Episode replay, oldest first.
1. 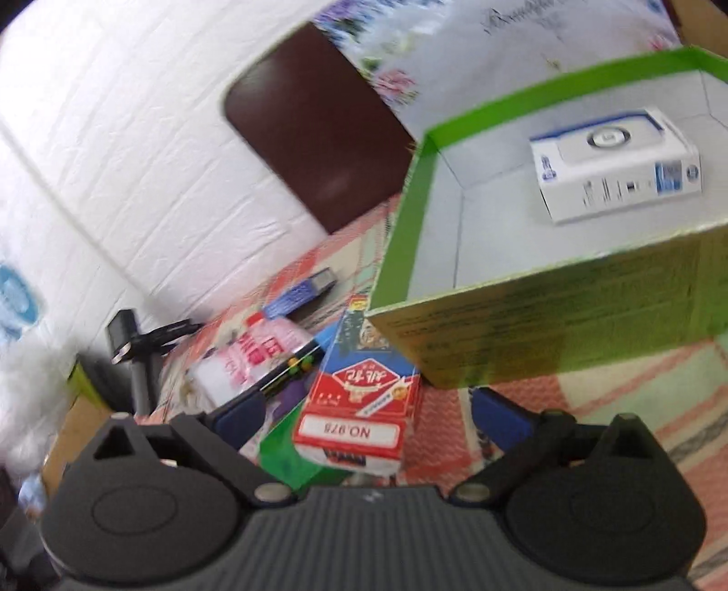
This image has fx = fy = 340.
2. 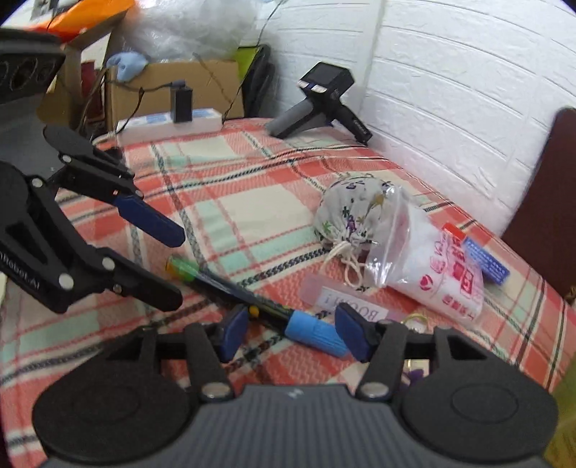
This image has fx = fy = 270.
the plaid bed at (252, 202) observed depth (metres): 0.27
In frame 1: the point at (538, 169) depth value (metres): 0.18
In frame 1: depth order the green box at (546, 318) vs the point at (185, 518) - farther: green box at (546, 318)
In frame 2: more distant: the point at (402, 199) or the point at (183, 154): point at (183, 154)
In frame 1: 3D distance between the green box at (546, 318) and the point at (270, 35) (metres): 0.43
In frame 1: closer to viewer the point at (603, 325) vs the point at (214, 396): point at (603, 325)
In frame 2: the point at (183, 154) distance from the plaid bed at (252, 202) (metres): 0.16
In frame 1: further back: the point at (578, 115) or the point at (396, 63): point at (396, 63)
